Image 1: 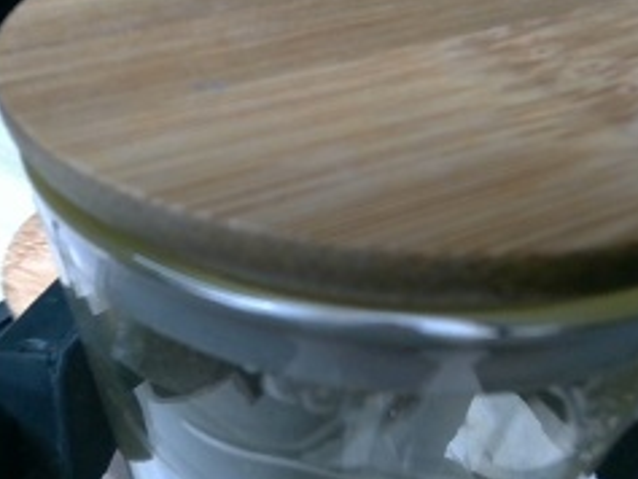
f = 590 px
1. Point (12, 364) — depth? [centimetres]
6.6 cm
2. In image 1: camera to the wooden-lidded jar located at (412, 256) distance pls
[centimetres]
4.0 cm
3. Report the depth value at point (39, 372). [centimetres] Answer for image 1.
6.6 cm
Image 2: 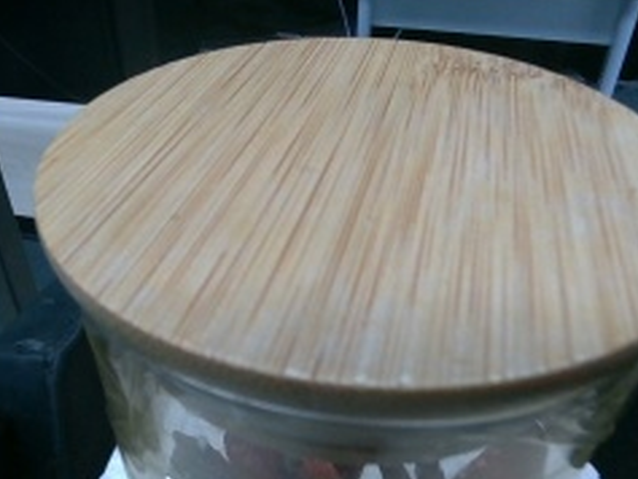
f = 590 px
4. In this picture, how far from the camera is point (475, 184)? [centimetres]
6.2 cm
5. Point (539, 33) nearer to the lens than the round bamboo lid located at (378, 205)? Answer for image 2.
no
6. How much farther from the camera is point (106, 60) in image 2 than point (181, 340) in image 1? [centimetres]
162.3 cm
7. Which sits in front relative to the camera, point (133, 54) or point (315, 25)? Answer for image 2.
point (133, 54)
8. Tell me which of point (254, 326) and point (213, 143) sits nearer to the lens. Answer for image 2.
point (254, 326)
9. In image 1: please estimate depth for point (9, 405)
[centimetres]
6.6 cm
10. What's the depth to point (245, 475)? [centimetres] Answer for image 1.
6.0 cm
